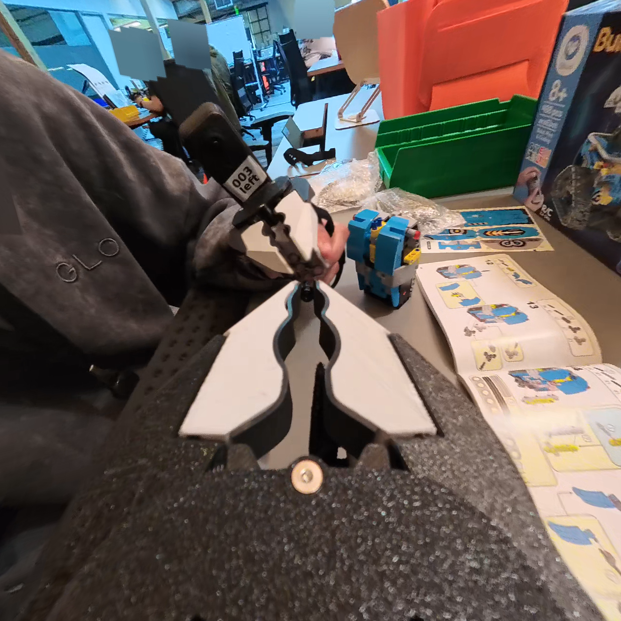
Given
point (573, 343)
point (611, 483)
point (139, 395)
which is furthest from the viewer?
point (139, 395)

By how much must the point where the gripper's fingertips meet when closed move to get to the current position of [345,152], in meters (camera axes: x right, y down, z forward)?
(0.108, -0.471, 0.649)

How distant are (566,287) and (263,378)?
40.1cm

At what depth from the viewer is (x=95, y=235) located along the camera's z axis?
294 millimetres

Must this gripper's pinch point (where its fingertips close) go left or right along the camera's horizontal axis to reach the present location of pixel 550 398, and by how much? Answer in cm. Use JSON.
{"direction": "right", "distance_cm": 20.2}

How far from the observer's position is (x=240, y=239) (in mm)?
235

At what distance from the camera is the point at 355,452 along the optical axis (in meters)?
0.073

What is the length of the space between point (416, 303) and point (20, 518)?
460 millimetres

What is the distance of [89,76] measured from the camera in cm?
285.5

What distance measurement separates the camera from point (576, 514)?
17.6 centimetres

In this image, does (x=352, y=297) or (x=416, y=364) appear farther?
(x=352, y=297)

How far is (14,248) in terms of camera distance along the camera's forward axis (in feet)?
0.749

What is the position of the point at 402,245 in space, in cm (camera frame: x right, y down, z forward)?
(9.4, -6.6, 26.4)

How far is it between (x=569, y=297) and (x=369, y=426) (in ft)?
1.226

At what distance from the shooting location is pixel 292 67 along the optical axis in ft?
8.620

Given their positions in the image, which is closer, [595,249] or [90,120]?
[90,120]

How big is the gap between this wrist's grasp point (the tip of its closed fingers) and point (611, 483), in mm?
251

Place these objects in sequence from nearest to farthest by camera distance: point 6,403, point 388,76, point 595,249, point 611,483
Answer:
1. point 611,483
2. point 6,403
3. point 595,249
4. point 388,76

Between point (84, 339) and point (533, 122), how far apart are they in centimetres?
66.3

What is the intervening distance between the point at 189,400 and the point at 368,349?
0.185 ft

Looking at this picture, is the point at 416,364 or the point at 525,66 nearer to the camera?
the point at 416,364

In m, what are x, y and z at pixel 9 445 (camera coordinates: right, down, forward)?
(-0.247, 0.111, 0.214)

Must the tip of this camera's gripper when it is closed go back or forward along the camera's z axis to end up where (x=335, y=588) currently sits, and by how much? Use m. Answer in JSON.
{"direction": "back", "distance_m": 0.113}

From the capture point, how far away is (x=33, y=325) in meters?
0.236

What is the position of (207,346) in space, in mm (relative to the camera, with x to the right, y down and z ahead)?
(-35, 12, 90)

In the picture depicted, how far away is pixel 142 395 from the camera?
0.936 ft

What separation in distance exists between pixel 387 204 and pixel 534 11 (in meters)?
0.466
